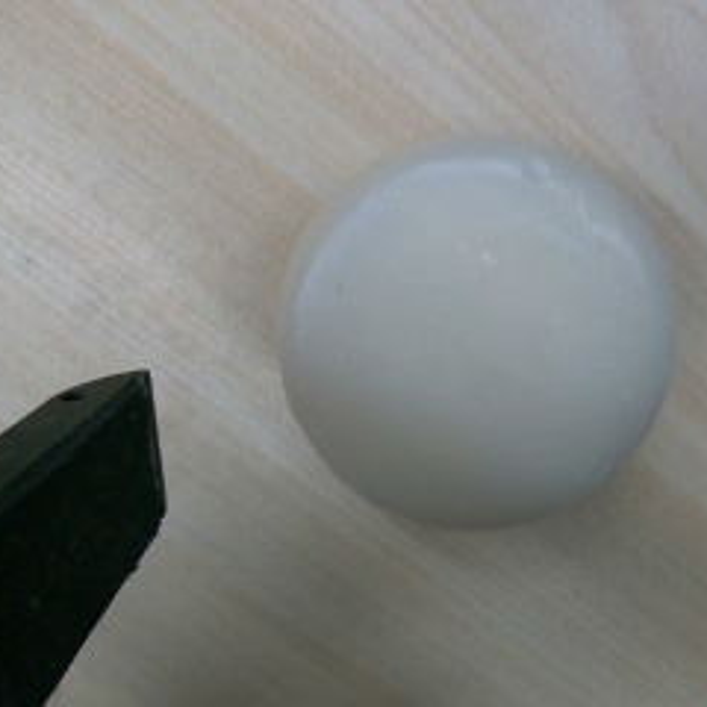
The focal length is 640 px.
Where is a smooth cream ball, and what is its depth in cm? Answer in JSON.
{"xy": [440, 257], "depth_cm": 10.1}
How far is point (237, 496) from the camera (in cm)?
14.4
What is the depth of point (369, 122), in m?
0.13
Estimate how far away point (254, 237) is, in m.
0.13
